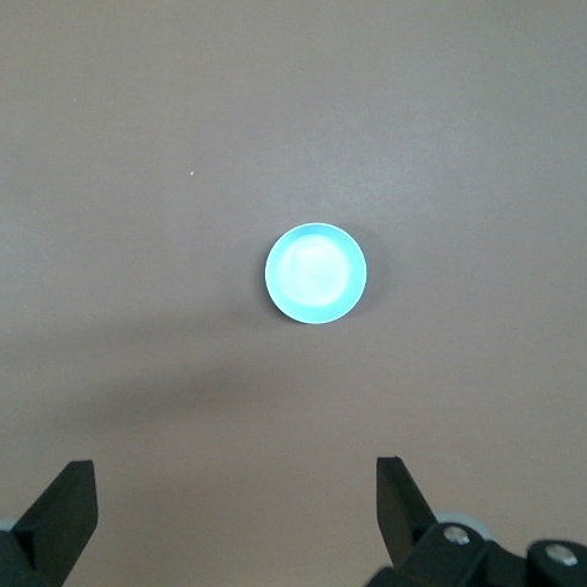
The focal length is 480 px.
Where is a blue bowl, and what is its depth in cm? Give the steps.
Position in the image: (316, 275)
Opposite edges: (265, 273), (366, 273)
Span in the image = 366 - 265 = 101 px
True span ≈ 12.1 cm
Depth = focal length × true span / span in the image = 480 × 12.1 / 101 = 57.5 cm
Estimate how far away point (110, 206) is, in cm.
60.3
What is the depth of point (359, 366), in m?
0.617
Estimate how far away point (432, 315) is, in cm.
60.7
